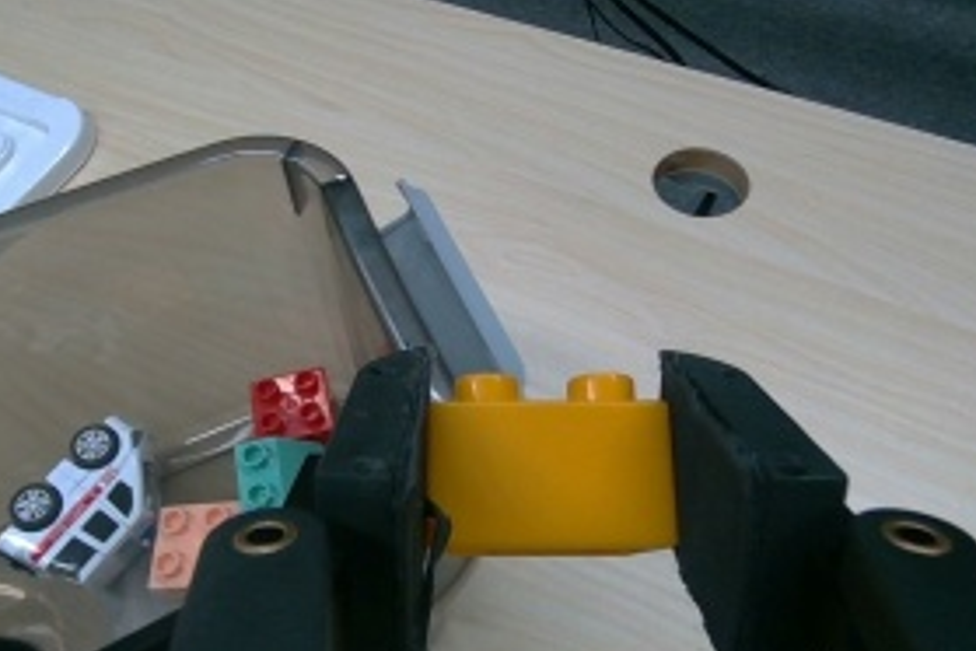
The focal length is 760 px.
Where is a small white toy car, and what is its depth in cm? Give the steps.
Pixel: (71, 495)
Endpoints: (48, 477), (135, 536)
Apparent size = sqrt((135 - 48)^2 + (536 - 477)^2) = 105 px
Actual size: about 3.8 cm
Distance = focal length * actual size / apparent size = 760 * 3.8 / 105 = 27.5 cm
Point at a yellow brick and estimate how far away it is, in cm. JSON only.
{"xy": [547, 463], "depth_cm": 9.3}
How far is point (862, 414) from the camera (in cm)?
32.3
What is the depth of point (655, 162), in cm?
40.8
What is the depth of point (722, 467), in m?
0.078
